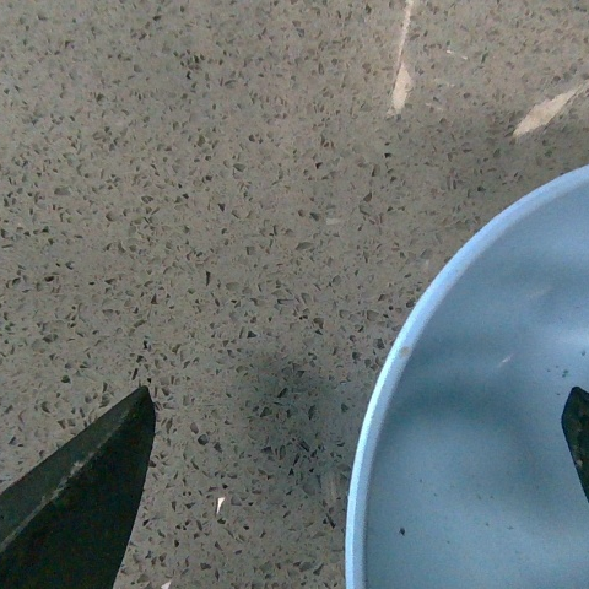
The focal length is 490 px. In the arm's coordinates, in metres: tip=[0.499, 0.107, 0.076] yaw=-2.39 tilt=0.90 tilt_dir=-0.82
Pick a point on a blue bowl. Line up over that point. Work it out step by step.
Blue bowl: at (573, 291)
Spot straight below the gripper: (350, 404)
Error right in the picture: about 0.057 m
Error up in the picture: about 0.030 m
Picture right, in the arm's axes = (cos(yaw), sin(yaw)) = (cos(-2.39), sin(-2.39)) = (-0.731, -0.683)
Picture up, in the arm's axes = (-sin(yaw), cos(yaw)) = (0.683, -0.731)
Move = error right * picture right + error up * picture up = 0.057 * (-0.731, -0.683) + 0.030 * (0.683, -0.731) = (-0.021, -0.061) m
Goal = tip + move = (0.499, 0.107) + (-0.021, -0.061) = (0.478, 0.046) m
Length of the move = sqrt((-0.021)^2 + (-0.061)^2) = 0.065 m
Lined up already (within 0.02 m)? 0.065 >= 0.02, so no
